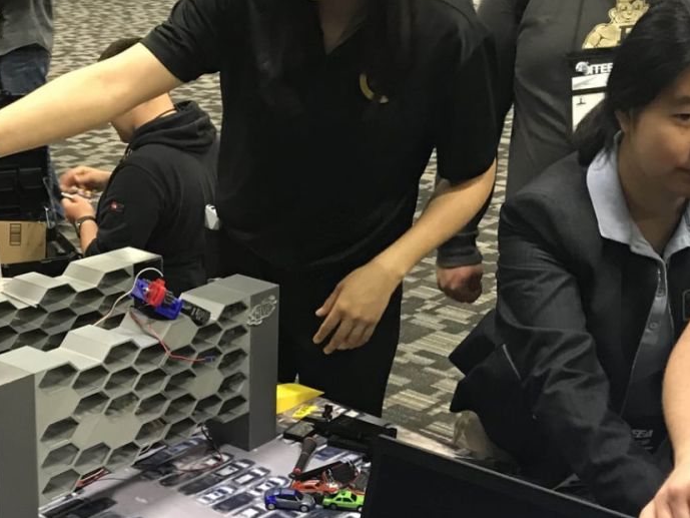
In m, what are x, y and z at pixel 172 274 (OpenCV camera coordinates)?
(-0.36, 0.03, 2.34)

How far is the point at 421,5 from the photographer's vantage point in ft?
5.63

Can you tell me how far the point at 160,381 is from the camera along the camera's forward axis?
1476mm

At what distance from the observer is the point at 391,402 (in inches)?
127

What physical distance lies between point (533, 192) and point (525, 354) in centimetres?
23

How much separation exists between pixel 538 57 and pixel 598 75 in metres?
0.11

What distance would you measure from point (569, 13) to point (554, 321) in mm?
664

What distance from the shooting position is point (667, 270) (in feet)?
5.14

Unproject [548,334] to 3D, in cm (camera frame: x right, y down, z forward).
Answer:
(26, 10, 148)

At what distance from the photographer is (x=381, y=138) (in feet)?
5.73

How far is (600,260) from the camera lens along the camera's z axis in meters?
1.55

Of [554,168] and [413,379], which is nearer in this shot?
[554,168]

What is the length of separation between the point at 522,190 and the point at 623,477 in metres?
0.44

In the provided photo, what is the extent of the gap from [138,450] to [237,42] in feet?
2.32

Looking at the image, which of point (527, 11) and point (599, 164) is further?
point (527, 11)

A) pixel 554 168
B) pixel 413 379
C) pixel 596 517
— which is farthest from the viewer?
pixel 413 379

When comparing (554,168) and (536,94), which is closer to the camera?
(554,168)

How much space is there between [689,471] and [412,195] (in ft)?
2.54

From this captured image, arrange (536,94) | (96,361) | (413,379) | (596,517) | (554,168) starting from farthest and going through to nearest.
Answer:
(413,379)
(536,94)
(554,168)
(96,361)
(596,517)

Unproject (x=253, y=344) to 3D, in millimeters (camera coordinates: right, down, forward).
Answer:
(-131, 122, 1595)

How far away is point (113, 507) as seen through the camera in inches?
56.7

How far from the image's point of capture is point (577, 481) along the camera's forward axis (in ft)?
5.14

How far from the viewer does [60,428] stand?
1.34 meters
